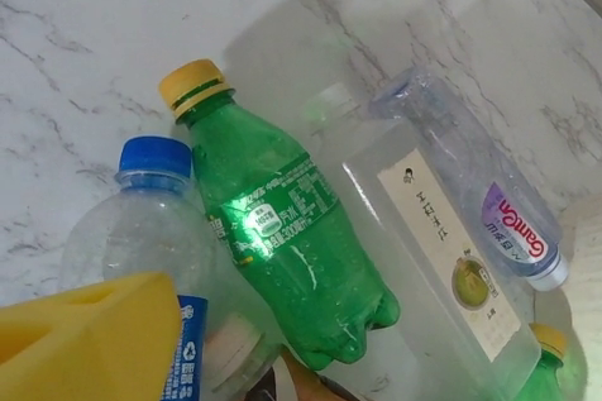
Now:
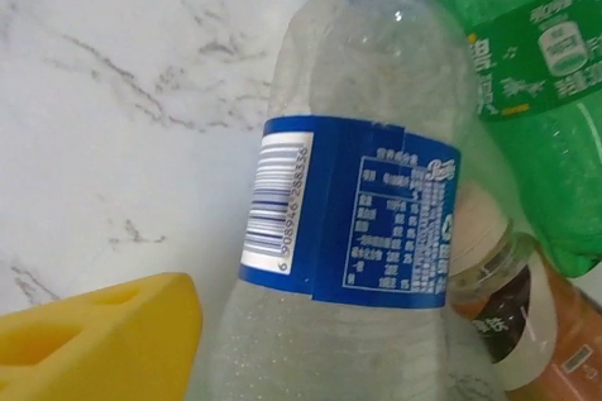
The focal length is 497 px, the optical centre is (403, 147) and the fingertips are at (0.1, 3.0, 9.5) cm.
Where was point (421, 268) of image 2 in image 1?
[166, 382]
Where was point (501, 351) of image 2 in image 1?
out of view
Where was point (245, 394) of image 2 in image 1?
out of view
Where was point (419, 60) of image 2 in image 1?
[169, 240]
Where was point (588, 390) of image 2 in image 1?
out of view
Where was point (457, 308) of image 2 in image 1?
out of view
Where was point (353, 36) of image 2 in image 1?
[118, 233]
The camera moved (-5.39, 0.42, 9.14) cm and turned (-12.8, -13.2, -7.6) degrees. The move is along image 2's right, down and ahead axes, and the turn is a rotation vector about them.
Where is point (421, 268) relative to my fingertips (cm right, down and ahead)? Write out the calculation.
In image 1: (166, 382)
Lens distortion: small
With the camera's turn undone = (166, 382) rotated by (12.8, 13.2, 7.6) degrees = (288, 224)
Parallax in x = 288 − 421 = -133 px
Pixels from centre = 288 − 403 = -115 px
Depth = (focal length × move right − pixels from centre × move ahead) / parallax = (497 × (-5.39) − (-115) × 9.14) / (-133) = (-2678.83 − (-1051.1)) / (-133) = -1627.73 / (-133) = 12.2 cm
Right of the camera = (x − centre x) × depth / focal length = (421 − 403) × 12.2 / 497 = 0.4 cm
Down from the camera = (y − centre y) × depth / focal length = (268 − 147) × 12.2 / 497 = 3.0 cm
From the fingertips = (right, down, depth) − fingertips = (0.4, 3.0, 12.2) − (0.1, 3.0, 9.5) = (0.3, 0.0, 2.7) cm
Would closing now pinch that exact spot? no
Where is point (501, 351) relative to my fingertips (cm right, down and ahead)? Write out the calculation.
In image 1: out of view, so can't triangulate
Depth by eye ≈ 16.5 cm
Right of the camera = (x − centre x) × depth / focal length = (501 − 403) × 16.5 / 497 = 3.3 cm
Down from the camera = (y − centre y) × depth / focal length = (351 − 147) × 16.5 / 497 = 6.8 cm
From the fingertips = (right, down, depth) − fingertips = (3.3, 6.8, 16.5) − (0.1, 3.0, 9.5) = (3.2, 3.8, 7.0) cm
Would closing now pinch that exact spot? no
